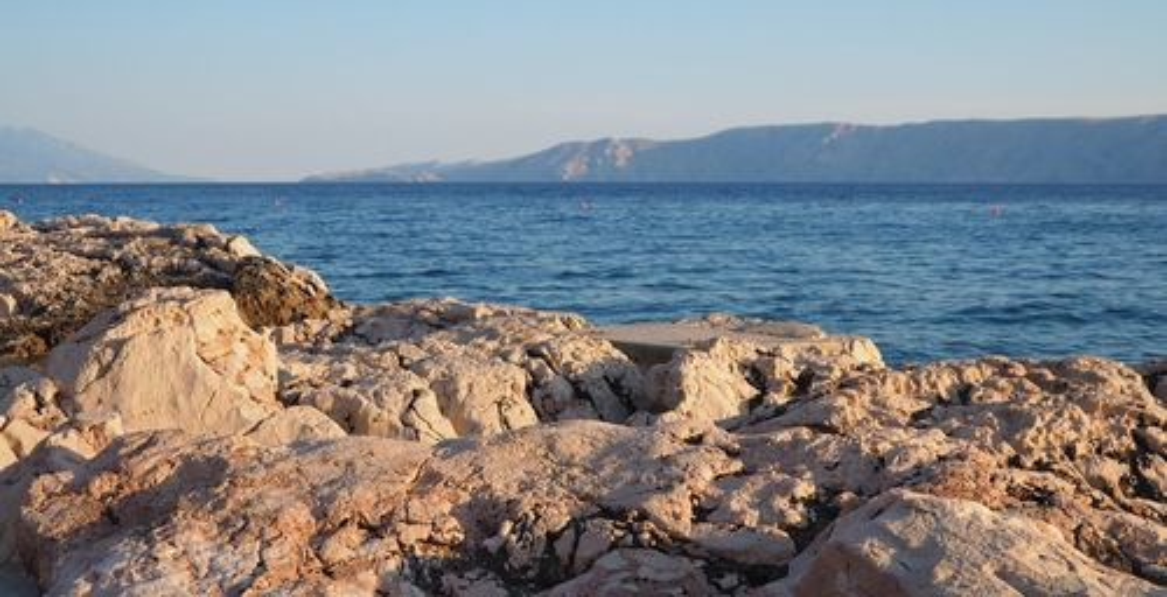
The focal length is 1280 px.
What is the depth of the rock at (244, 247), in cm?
1138.7
